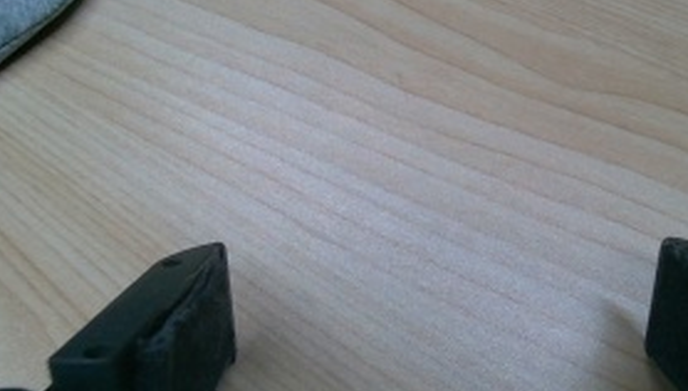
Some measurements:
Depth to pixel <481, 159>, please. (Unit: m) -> 0.121
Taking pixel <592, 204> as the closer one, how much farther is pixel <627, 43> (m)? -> 0.025
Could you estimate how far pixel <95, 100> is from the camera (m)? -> 0.141
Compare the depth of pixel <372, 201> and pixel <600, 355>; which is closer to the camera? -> pixel <600, 355>
